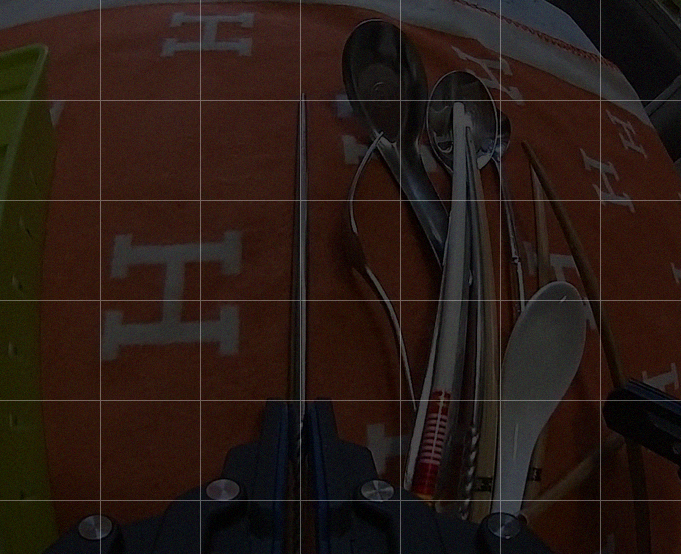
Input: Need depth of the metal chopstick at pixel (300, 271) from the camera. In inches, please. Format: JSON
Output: {"result_in": 5.7}
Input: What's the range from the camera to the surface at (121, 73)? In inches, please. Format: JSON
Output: {"result_in": 6.3}
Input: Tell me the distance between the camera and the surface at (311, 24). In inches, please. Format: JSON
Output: {"result_in": 8.1}
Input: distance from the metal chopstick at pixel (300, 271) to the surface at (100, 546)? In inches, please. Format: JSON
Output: {"result_in": 4.2}
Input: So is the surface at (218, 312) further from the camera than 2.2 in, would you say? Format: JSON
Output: {"result": true}
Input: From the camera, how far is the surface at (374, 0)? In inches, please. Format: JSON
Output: {"result_in": 9.4}
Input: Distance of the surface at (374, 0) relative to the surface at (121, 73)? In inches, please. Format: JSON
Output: {"result_in": 7.0}
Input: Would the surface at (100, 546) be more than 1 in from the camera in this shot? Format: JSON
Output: {"result": true}
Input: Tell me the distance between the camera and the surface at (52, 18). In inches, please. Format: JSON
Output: {"result_in": 6.5}
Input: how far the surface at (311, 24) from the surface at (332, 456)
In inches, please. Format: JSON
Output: {"result_in": 8.8}
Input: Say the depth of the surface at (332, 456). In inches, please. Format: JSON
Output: {"result_in": 3.6}
